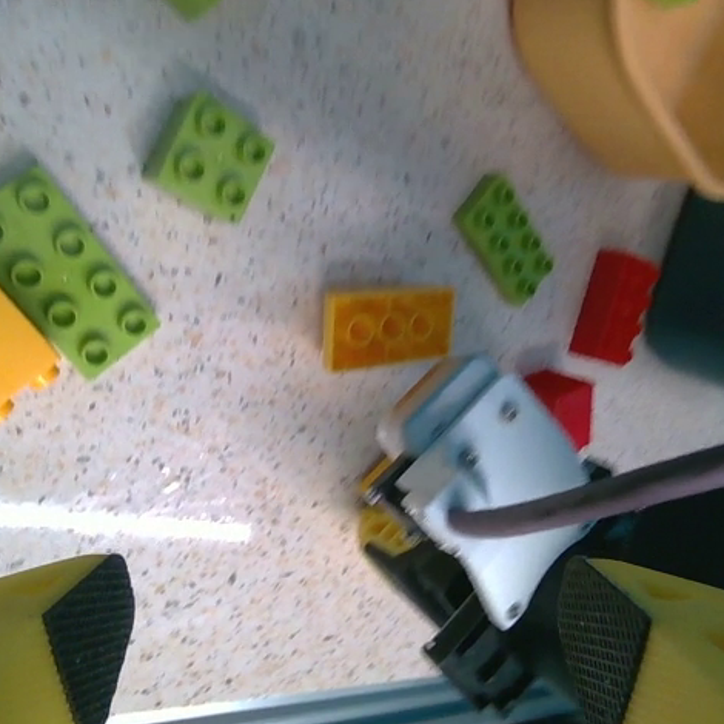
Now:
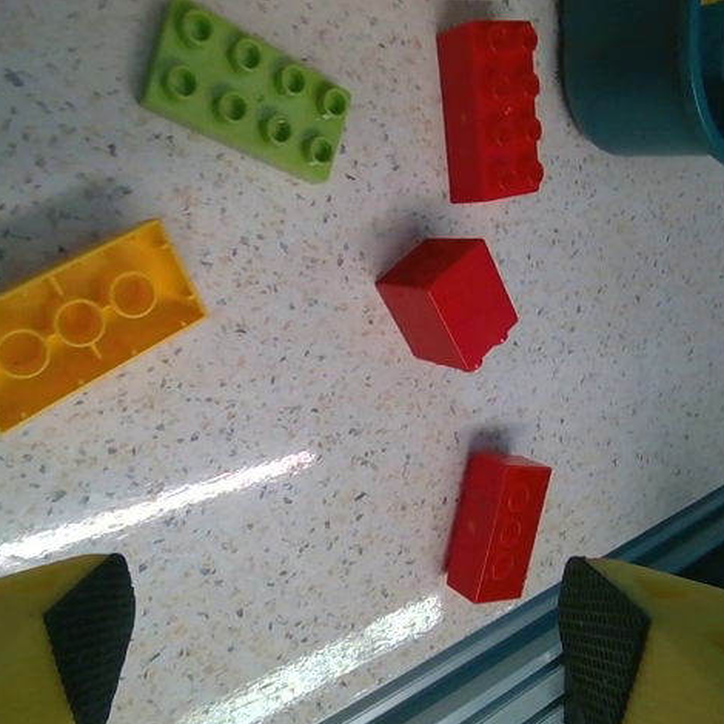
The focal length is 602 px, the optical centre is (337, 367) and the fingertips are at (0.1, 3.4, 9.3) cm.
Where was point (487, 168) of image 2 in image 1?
[604, 339]
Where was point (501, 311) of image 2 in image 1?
[584, 433]
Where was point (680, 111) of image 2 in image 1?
out of view
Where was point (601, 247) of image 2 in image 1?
[632, 424]
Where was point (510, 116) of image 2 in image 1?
[626, 315]
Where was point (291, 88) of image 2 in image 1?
[530, 247]
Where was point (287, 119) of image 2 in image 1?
[520, 263]
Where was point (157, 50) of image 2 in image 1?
[477, 199]
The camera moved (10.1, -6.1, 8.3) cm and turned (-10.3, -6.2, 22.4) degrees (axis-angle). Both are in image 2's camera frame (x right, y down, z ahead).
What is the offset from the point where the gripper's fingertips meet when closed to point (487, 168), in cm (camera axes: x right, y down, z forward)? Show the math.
In image 1: (604, 339)
Lens distortion: small
With the camera's turn undone = (604, 339) rotated by (10.3, 6.2, -22.4) degrees = (641, 102)
Parallax in x = 641 - 487 = 154 px
Pixels from centre = 641 - 337 = 304 px
Depth = (focal length * move right - pixels from centre * move ahead) / parallax = (602 * 10.1 - 304 * 8.3) / 154 = (6080.2 - 2523.2) / 154 = 3557 / 154 = 23.1 cm
Right of the camera = (x - centre x) * depth / focal length = (487 - 337) * 23.1 / 602 = 5.8 cm
Down from the camera = (y - centre y) * depth / focal length = (168 - 367) * 23.1 / 602 = -7.6 cm
Offset = (right, down, depth) - fingertips = (5.8, -7.6, 23.1) - (0.1, 3.4, 9.3) = (5.7, -11.0, 13.8) cm
Is that point where the fingertips would close? no
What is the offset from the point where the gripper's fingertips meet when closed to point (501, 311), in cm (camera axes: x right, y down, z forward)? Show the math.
In image 1: (584, 433)
Lens distortion: small
With the camera's turn undone = (584, 433) rotated by (10.3, 6.2, -22.4) degrees = (651, 209)
Parallax in x = 651 - 501 = 150 px
Pixels from centre = 651 - 337 = 314 px
Depth = (focal length * move right - pixels from centre * move ahead) / parallax = (602 * 10.1 - 314 * 8.3) / 150 = (6080.2 - 2606.2) / 150 = 3474 / 150 = 23.2 cm
Right of the camera = (x - centre x) * depth / focal length = (501 - 337) * 23.2 / 602 = 6.3 cm
Down from the camera = (y - centre y) * depth / focal length = (311 - 367) * 23.2 / 602 = -2.2 cm
Offset = (right, down, depth) - fingertips = (6.3, -2.2, 23.2) - (0.1, 3.4, 9.3) = (6.2, -5.6, 13.9) cm
Is that point where the fingertips would close? no
